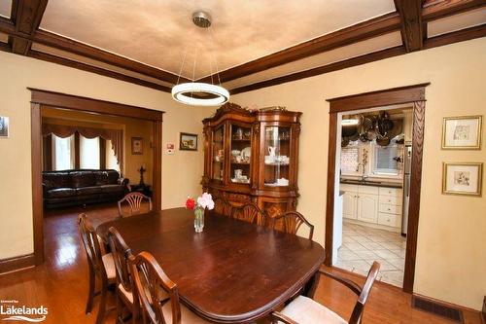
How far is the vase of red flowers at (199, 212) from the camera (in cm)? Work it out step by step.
Edges: (188, 197), (201, 232)
Real size ≈ 31.4 cm
Apparent size = √((201 - 188)² + (232 - 197)²) = 37 px
Focal length ≈ 220 px
Distance = focal length · real size / apparent size = 220 · 31.4 / 37 = 186.7 cm
